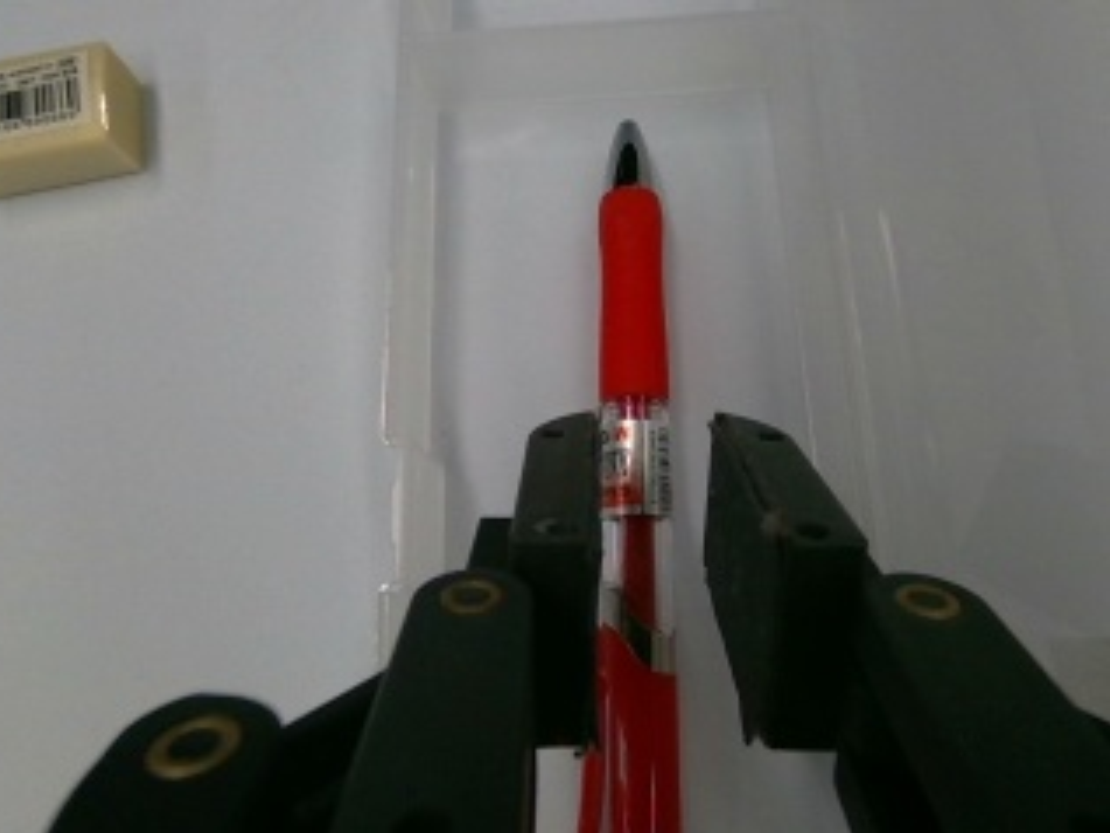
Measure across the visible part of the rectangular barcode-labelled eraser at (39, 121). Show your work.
Actual size: about 2.4 cm
Endpoints: (28, 58), (51, 186)
Apparent size = sqrt((51 - 28)^2 + (186 - 58)^2) = 130 px
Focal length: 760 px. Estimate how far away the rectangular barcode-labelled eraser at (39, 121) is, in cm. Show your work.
Depth = focal length * actual size / apparent size = 760 * 2.4 / 130 = 14.0 cm
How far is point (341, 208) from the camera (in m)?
0.149
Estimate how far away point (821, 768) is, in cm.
11.8
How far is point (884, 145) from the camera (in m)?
0.146
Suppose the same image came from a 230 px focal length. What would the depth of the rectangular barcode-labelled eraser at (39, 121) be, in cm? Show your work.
Depth = focal length * actual size / apparent size = 230 * 2.4 / 130 = 4.2 cm
